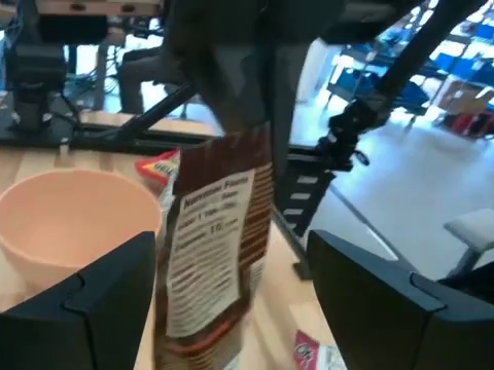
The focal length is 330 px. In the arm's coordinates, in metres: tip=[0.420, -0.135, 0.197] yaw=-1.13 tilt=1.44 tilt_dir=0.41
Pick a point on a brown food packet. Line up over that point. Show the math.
Brown food packet: pixel (217, 247)
Spot straight below the gripper: (213, 323)
Offset right in the image ≈ -0.005 m
Offset up in the image ≈ 0.009 m
Image right, in the arm's axes = (cos(yaw), sin(yaw)) = (cos(-1.13), sin(-1.13)) = (0.427, -0.904)
Image up, in the arm's axes = (-sin(yaw), cos(yaw)) = (0.904, 0.427)
Move = offset right × image right + offset up × image up = -0.005 × (0.427, -0.904) + 0.009 × (0.904, 0.427) = (0.006, 0.008) m
New position = tip + move = (0.420, -0.135) + (0.006, 0.008) = (0.426, -0.127) m
Distance to move = √(0.006² + 0.008²) = 0.010 m
Lined up before the move (within 0.02 m)? 0.010 < 0.02, so yes
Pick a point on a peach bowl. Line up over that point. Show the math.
Peach bowl: pixel (76, 221)
Spot straight below the gripper: (213, 323)
Offset right in the image ≈ -0.125 m
Offset up in the image ≈ 0.222 m
Image right, in the arm's axes = (cos(yaw), sin(yaw)) = (cos(-1.13), sin(-1.13)) = (0.427, -0.904)
Image up, in the arm's axes = (-sin(yaw), cos(yaw)) = (0.904, 0.427)
Move = offset right × image right + offset up × image up = -0.125 × (0.427, -0.904) + 0.222 × (0.904, 0.427) = (0.147, 0.208) m
New position = tip + move = (0.420, -0.135) + (0.147, 0.208) = (0.567, 0.073) m
Distance to move = √(0.147² + 0.208²) = 0.255 m
Lined up before the move (within 0.02 m)? 0.255 ≥ 0.02, so no
